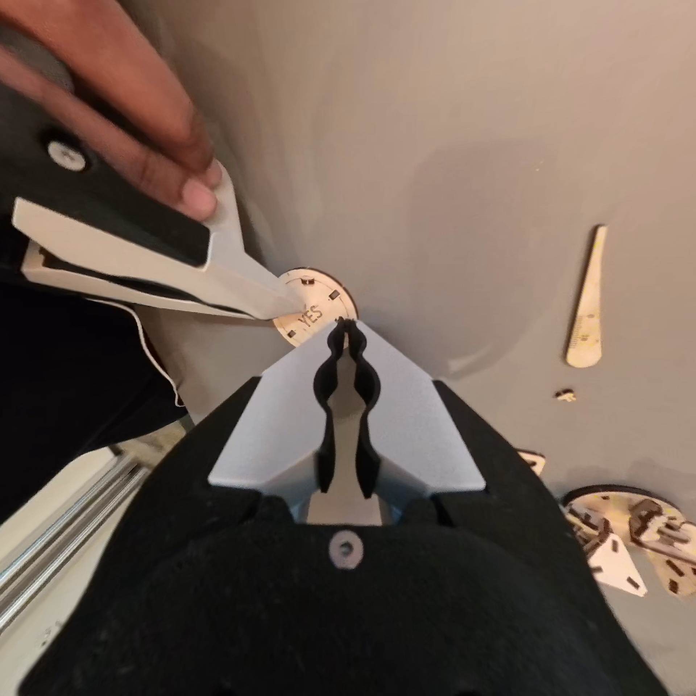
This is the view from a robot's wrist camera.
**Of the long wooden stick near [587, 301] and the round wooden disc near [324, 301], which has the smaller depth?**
The long wooden stick

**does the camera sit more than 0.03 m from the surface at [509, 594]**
Yes

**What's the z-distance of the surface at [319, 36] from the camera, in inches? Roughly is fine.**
Around 4 in

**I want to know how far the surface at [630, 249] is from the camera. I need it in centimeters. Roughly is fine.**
Around 10 cm

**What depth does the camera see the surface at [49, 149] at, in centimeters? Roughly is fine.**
Around 6 cm

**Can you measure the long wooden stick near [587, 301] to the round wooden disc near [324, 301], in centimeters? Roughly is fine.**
Around 11 cm

